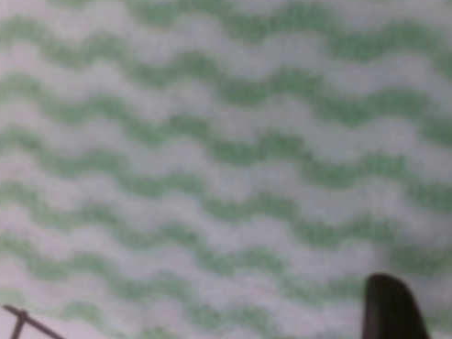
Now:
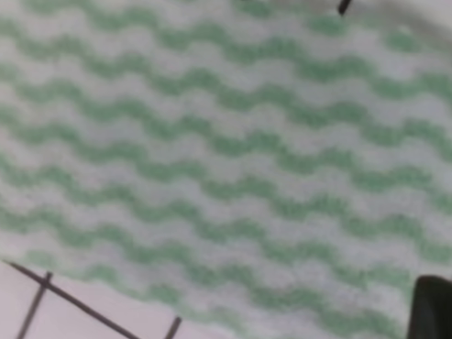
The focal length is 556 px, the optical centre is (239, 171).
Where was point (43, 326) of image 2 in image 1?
out of view
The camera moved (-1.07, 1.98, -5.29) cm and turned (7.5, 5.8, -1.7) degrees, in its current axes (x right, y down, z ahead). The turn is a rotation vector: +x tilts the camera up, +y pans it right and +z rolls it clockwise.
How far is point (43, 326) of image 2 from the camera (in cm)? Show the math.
Match in image 1: out of view, so can't triangulate
Estimated depth ≈ 20.2 cm
